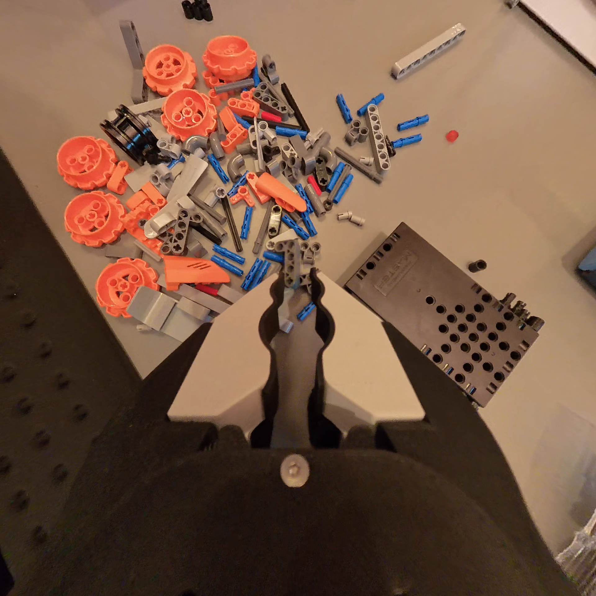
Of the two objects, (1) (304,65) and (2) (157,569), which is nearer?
(2) (157,569)

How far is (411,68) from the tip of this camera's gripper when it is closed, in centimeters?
19.9

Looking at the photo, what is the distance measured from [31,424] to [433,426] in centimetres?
20.4

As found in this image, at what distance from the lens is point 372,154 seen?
19.2 centimetres

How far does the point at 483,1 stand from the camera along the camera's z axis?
0.707ft

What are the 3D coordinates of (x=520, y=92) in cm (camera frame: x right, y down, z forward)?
(18.0, -16.6, 20.2)

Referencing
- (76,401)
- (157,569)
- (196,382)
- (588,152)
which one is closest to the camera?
(157,569)

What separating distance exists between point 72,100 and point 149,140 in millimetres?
89

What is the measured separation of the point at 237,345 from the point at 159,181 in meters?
0.157

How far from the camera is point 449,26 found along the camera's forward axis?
8.31 inches

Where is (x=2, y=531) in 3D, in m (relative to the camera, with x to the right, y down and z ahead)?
(-0.157, 0.124, 0.133)

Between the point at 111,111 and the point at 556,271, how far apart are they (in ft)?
1.165

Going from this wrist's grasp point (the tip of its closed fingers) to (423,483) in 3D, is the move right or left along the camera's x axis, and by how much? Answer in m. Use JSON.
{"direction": "right", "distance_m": 0.023}

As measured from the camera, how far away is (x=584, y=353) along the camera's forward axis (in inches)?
6.66

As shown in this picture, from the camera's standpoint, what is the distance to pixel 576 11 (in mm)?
209

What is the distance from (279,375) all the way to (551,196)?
0.240 meters

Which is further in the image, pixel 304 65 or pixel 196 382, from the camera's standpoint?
pixel 304 65

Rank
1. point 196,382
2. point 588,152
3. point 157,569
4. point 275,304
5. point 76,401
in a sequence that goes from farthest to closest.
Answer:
point 588,152 > point 76,401 > point 275,304 > point 196,382 > point 157,569

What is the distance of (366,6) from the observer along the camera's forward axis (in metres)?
0.214

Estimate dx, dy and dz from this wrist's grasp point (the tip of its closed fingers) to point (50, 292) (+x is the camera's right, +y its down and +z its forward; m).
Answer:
(-0.156, 0.012, 0.005)

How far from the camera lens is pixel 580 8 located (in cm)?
21.0

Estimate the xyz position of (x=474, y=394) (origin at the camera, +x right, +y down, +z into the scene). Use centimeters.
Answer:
(10.0, 5.5, 14.2)

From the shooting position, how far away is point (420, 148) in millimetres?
194

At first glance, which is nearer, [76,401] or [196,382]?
[196,382]

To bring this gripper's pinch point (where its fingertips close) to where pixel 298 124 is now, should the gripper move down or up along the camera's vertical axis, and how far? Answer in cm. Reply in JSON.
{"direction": "up", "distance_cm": 12.1}

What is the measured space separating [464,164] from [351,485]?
0.760ft

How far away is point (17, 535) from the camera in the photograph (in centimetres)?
13.2
